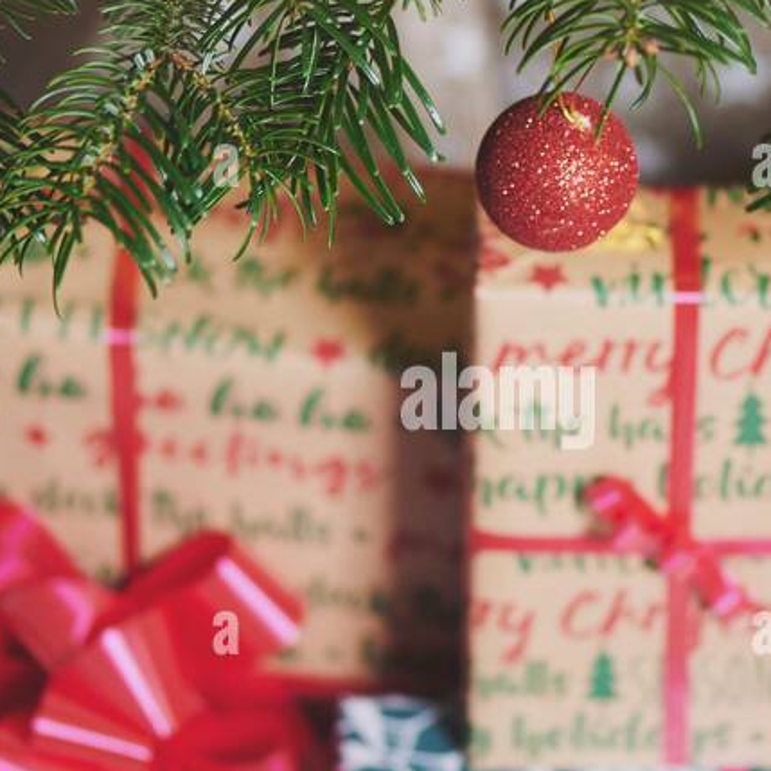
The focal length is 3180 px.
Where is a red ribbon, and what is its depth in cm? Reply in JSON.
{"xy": [676, 516], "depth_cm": 109.6}
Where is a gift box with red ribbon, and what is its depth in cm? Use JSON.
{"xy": [673, 491], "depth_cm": 109.2}
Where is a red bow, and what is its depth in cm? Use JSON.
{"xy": [105, 714], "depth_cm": 115.5}
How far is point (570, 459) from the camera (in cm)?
108.2
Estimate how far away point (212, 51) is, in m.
0.906
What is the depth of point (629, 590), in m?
1.101
